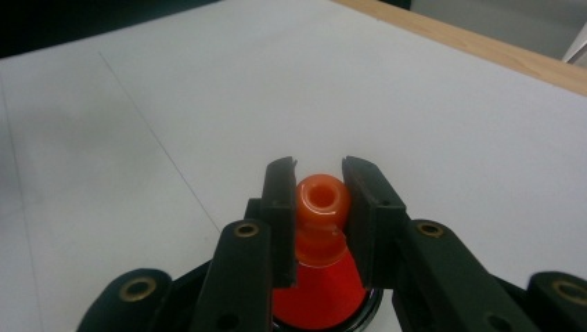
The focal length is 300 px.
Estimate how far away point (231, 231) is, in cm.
6.8
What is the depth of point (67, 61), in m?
0.321
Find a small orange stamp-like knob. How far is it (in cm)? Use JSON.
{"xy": [323, 197], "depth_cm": 9.4}
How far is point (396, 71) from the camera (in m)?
0.285
